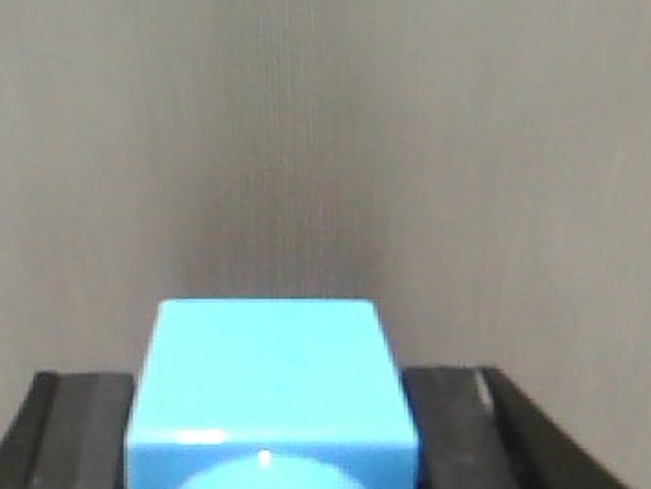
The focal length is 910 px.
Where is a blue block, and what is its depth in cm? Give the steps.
Pixel: (273, 447)
Edge pixels: (128, 481), (414, 481)
Apparent size = 414 - 128 = 286 px
Real size ~ 2.7 cm
Depth = focal length * real size / apparent size = 910 * 2.7 / 286 = 8.6 cm
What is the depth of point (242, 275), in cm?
28.5
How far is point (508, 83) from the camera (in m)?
0.288
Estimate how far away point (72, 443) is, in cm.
9.5
